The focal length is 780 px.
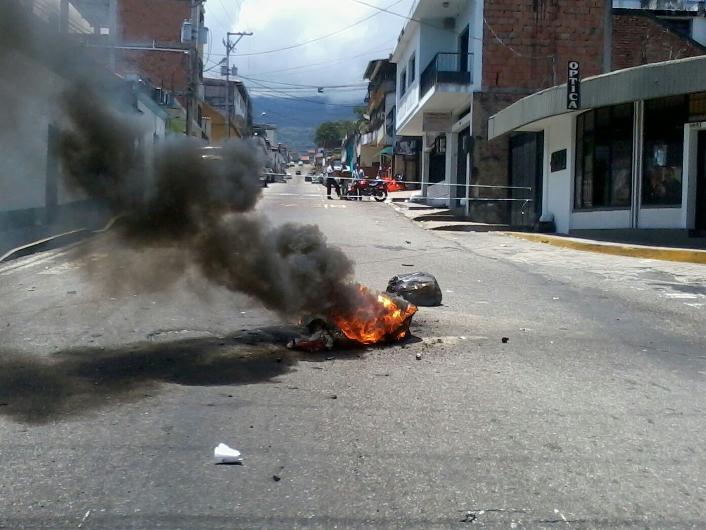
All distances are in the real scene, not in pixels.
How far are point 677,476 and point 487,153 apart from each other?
2114 cm

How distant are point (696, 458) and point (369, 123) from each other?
6625cm

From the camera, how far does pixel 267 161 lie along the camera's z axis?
8.25 m

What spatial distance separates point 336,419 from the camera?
4.96 meters

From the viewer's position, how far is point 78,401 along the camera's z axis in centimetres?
526

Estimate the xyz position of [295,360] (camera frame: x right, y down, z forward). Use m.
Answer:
(-0.48, 0.80, 6.59)

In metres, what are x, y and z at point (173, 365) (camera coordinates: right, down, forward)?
(-1.45, 0.81, 6.32)

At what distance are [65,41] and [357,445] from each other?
5260 millimetres

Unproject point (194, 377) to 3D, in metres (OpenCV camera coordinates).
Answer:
(-1.20, 0.85, 5.93)

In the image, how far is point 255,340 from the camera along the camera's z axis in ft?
23.8

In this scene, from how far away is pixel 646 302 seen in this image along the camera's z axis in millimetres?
10009

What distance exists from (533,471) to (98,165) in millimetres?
5090

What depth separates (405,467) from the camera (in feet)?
13.6

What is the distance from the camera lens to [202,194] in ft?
24.2

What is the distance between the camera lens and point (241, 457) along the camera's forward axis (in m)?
4.26

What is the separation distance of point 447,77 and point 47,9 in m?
18.5

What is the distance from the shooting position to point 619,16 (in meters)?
25.6

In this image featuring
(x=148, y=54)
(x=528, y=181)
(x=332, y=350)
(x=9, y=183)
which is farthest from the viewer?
(x=528, y=181)

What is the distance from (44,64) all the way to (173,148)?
1.55 meters

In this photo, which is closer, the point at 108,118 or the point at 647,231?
the point at 108,118

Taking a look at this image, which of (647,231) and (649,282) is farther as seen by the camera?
(647,231)

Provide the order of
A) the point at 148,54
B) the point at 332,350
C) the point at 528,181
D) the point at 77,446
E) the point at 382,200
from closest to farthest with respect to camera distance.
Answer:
1. the point at 77,446
2. the point at 332,350
3. the point at 148,54
4. the point at 528,181
5. the point at 382,200

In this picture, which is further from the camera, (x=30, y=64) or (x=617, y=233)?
(x=617, y=233)
